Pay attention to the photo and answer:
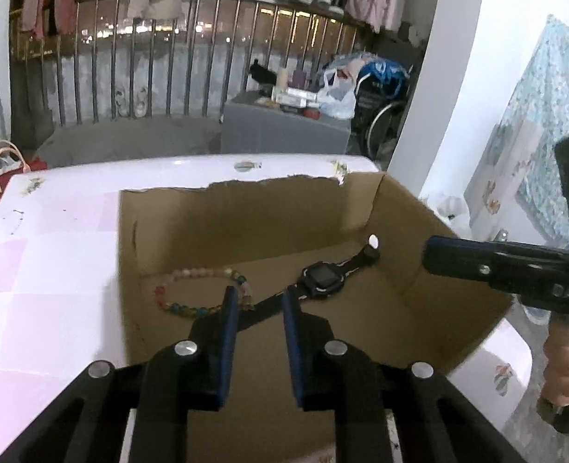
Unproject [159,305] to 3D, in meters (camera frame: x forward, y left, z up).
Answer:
(0.256, 0.122, -0.074)

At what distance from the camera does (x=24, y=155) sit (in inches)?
47.04

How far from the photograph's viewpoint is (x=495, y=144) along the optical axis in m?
1.286

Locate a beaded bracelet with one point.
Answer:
[185, 276]

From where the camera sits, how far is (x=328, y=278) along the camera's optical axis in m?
0.314

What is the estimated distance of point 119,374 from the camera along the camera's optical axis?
2.55 inches

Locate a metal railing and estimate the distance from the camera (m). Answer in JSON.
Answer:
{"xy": [185, 60], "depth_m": 1.767}

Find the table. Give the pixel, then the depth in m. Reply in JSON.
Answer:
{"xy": [41, 264], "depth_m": 0.253}

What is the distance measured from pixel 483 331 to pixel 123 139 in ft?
6.440

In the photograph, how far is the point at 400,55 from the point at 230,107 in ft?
4.869

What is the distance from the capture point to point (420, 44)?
60.75 inches

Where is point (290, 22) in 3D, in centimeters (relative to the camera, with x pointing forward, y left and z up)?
(182.0, -8.5, 163.8)

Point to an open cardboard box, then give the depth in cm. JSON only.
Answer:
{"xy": [259, 204], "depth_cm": 28.1}

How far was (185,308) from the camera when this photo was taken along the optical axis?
0.258m

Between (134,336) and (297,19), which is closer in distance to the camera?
(134,336)

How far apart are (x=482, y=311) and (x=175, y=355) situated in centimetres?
27.3

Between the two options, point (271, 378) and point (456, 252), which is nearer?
point (456, 252)

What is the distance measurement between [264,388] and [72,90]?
233.6 cm

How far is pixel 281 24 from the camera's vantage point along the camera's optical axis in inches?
71.47

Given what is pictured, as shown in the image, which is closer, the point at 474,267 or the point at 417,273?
the point at 474,267

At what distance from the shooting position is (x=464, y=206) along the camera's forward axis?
1315 mm

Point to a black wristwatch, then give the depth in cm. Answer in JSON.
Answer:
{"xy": [322, 278], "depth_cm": 31.2}
